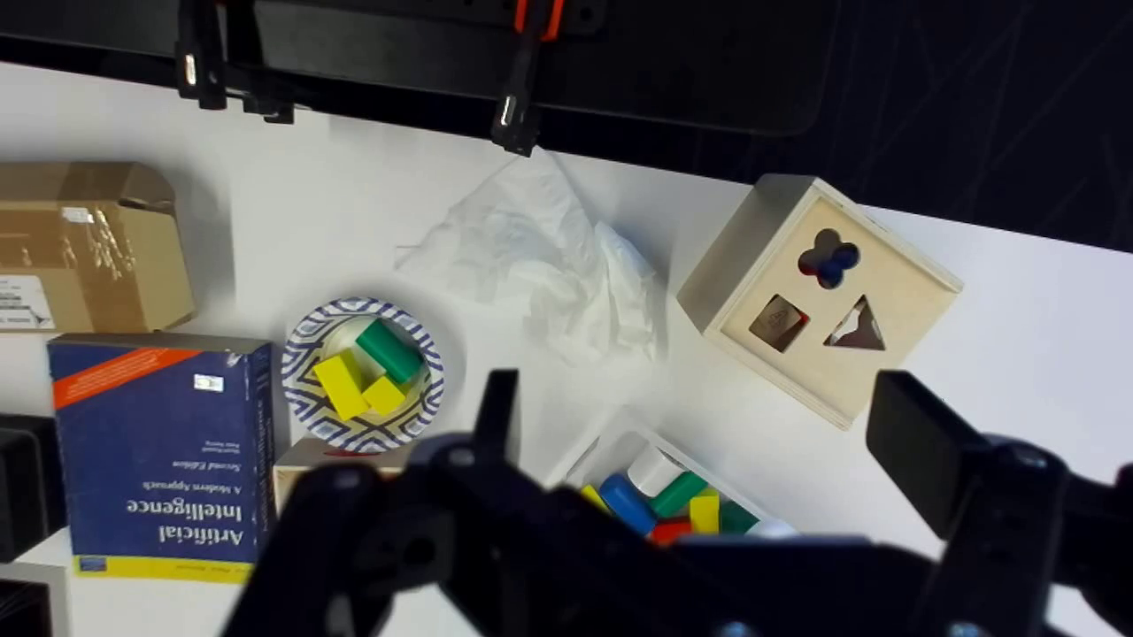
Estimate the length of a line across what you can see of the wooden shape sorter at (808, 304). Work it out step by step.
Actual span ≈ 13.7 cm
Edge pixels: (758, 373), (872, 219)
Apparent span = √((872 − 758)² + (373 − 219)²) = 192 px
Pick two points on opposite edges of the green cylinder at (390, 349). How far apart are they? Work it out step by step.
Actual span ≈ 6.5 cm
Edge pixels: (367, 326), (417, 376)
Apparent span = √((417 − 367)² + (376 − 326)²) = 71 px
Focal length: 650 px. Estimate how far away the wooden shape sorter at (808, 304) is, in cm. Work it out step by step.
Distance from the camera = focal length × actual span / apparent span = 650 × 13.7 / 192 = 46.4 cm
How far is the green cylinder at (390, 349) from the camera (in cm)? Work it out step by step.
Distance from the camera = focal length × actual span / apparent span = 650 × 6.5 / 71 = 59.5 cm
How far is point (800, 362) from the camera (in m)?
0.494
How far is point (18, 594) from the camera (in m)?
0.687
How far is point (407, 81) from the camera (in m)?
0.479
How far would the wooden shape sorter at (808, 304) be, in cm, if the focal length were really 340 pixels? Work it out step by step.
Distance from the camera = focal length × actual span / apparent span = 340 × 13.7 / 192 = 24.3 cm
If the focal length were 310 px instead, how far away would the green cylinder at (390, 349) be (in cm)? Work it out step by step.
Distance from the camera = focal length × actual span / apparent span = 310 × 6.5 / 71 = 28.4 cm
